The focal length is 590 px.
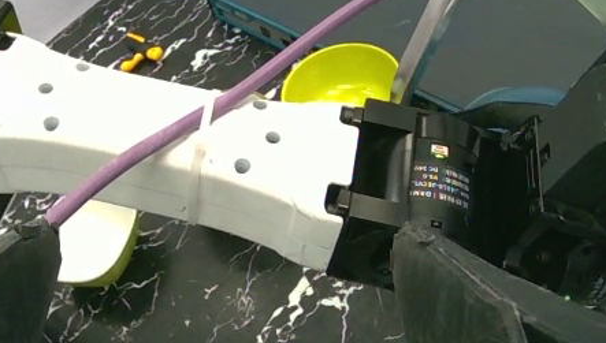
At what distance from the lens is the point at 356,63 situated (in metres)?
0.59

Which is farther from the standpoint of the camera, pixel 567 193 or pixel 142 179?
pixel 142 179

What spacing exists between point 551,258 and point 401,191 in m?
0.07

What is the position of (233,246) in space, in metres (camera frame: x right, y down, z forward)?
(-0.068, 0.072, 0.565)

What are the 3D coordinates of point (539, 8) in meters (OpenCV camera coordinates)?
(0.236, -0.164, 0.613)

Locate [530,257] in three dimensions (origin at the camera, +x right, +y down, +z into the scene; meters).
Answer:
(0.091, 0.035, 0.248)

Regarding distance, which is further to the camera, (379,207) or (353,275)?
(353,275)

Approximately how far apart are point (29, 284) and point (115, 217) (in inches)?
17.89

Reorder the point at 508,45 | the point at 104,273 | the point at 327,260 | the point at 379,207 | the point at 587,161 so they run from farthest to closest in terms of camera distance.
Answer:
the point at 508,45 → the point at 104,273 → the point at 327,260 → the point at 379,207 → the point at 587,161

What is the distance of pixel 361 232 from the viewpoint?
9.55 inches

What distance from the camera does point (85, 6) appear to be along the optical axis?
0.88m

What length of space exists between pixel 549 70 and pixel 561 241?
0.36 meters

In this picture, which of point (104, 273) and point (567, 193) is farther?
point (104, 273)

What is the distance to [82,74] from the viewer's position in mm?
260

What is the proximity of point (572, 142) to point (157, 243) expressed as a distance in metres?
0.44

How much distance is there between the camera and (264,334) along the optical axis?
505mm

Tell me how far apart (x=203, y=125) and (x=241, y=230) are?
52 mm

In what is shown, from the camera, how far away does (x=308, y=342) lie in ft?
1.62

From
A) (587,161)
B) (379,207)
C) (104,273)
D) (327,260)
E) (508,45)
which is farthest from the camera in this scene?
(508,45)

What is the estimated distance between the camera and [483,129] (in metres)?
0.28

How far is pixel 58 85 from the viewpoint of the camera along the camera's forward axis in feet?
0.83

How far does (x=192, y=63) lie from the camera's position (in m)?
0.74

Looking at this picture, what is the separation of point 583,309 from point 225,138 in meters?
0.18
